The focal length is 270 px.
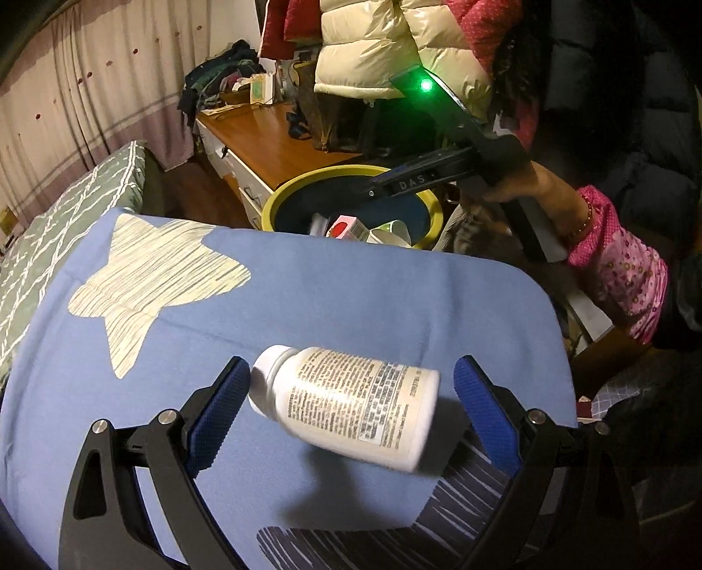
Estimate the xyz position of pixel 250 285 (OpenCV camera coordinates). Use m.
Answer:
(-0.076, -0.003, 0.200)

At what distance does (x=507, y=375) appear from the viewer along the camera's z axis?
0.481 ft

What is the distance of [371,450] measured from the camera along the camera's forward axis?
0.282 ft

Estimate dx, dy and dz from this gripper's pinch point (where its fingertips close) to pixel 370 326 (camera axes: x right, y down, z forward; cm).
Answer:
(1.5, -1.0, 4.4)

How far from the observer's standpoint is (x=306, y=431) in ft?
0.32

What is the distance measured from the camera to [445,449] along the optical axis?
0.12 m

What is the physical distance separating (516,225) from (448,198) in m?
0.41

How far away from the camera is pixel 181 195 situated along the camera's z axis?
1.85 metres

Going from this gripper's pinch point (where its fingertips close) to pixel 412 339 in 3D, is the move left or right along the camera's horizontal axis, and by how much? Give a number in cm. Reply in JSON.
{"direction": "right", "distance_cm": 4.2}

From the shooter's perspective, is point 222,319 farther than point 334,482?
Yes

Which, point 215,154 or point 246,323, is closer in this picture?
point 246,323

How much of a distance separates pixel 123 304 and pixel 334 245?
0.21 meters

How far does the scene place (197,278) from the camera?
0.21 meters

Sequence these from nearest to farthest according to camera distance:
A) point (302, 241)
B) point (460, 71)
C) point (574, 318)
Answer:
point (302, 241) → point (460, 71) → point (574, 318)

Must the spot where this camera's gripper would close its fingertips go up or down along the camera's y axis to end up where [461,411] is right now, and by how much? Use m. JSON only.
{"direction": "down", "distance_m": 0.037}

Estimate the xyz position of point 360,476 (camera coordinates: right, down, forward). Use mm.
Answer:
(7, 99, 118)

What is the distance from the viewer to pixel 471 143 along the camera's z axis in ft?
0.56

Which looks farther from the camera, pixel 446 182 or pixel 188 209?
pixel 188 209

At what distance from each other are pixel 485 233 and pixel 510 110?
303 mm

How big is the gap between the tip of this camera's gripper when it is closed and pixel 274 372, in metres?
0.04

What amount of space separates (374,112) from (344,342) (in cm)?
49.1

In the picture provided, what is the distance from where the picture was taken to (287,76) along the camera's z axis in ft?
3.99

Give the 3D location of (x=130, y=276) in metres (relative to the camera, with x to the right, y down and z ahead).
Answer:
(-0.219, -0.012, 0.208)

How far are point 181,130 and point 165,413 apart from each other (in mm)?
2935

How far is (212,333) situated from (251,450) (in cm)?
8.7

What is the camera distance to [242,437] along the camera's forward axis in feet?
0.43

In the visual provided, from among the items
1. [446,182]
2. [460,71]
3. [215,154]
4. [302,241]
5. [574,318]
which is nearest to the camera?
[446,182]
